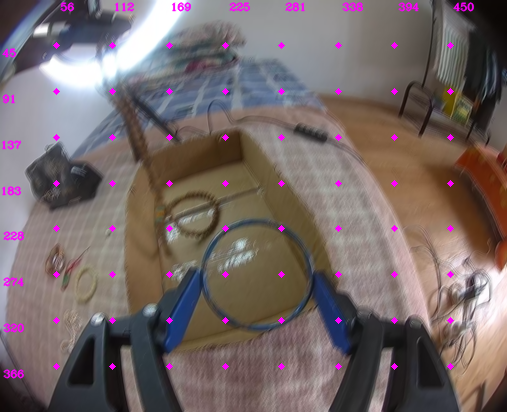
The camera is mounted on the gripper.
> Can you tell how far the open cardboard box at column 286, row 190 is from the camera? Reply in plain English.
The distance between the lens and the open cardboard box at column 286, row 190 is 0.201 m.
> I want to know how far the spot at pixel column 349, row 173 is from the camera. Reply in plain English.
The spot at pixel column 349, row 173 sits 0.285 m from the camera.
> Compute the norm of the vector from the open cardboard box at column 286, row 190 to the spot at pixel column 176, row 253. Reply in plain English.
The open cardboard box at column 286, row 190 and the spot at pixel column 176, row 253 sit about 0.148 m from each other.
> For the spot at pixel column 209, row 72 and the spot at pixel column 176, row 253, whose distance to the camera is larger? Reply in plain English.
Comparing the spot at pixel column 176, row 253 and the spot at pixel column 209, row 72, the more distant object is the spot at pixel column 209, row 72.
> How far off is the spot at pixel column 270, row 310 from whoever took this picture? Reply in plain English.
The camera sees the spot at pixel column 270, row 310 at a depth of 0.177 m.
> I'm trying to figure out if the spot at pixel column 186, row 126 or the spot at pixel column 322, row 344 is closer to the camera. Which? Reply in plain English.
Looking at the spot at pixel column 186, row 126 and the spot at pixel column 322, row 344, what sits nearer the lens is the spot at pixel column 322, row 344.
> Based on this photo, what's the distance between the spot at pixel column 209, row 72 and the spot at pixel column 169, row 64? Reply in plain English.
The distance from the spot at pixel column 209, row 72 to the spot at pixel column 169, row 64 is 0.233 m.
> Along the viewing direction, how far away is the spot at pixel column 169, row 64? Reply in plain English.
Measured from the camera, the spot at pixel column 169, row 64 is 0.701 m away.
